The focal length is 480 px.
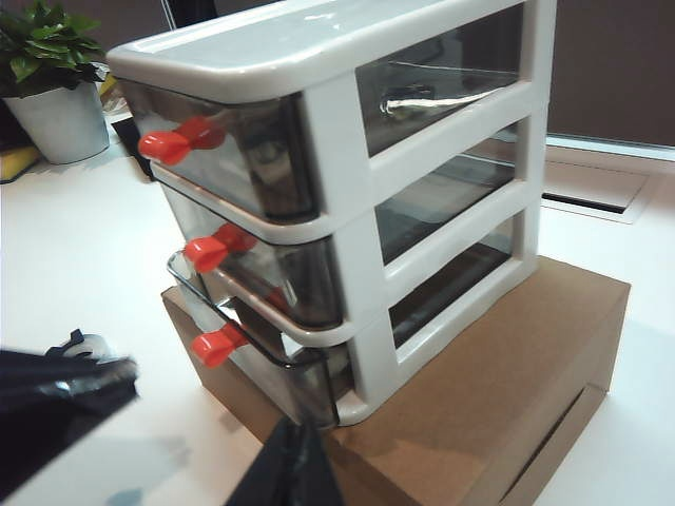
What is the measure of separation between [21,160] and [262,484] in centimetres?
102.5

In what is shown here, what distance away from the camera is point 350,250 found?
0.17 metres

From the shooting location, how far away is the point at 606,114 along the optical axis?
0.56m

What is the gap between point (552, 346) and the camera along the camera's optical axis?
23.5 cm

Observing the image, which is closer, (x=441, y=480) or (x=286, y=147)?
(x=286, y=147)

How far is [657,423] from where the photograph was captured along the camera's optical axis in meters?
0.29

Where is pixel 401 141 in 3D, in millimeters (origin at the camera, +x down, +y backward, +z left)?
(-40, -175, -21)

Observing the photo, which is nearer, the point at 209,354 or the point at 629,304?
the point at 209,354

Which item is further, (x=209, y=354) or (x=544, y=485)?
(x=544, y=485)

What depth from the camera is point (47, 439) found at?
0.630ft

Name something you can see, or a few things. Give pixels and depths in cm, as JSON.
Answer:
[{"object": "cardboard box", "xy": [496, 401], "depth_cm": 21.4}]

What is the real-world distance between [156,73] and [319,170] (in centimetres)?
6.7

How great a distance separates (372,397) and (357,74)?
0.450ft

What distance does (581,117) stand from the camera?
0.58 meters

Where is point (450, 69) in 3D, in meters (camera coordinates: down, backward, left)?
(-0.069, -0.182, -0.040)

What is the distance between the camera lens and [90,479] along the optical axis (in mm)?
321

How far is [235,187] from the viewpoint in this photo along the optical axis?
17.0cm

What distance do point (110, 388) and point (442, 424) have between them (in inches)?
5.72
